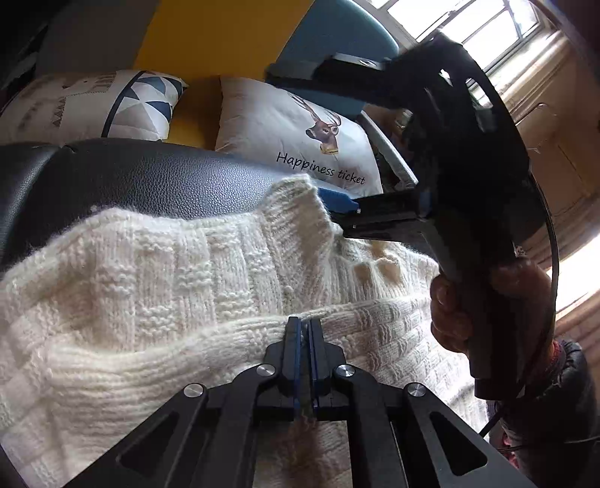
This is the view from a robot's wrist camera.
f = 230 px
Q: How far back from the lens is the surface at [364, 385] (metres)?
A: Roughly 0.067 metres from the viewpoint.
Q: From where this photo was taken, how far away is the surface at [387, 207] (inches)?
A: The depth is 5.6 inches.
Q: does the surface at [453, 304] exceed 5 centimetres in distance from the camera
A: Yes
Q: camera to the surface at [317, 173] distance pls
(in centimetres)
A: It's about 52.8 centimetres away.
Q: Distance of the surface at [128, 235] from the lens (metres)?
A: 0.081 metres from the camera.
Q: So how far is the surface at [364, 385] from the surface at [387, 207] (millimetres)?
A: roughly 115 millimetres
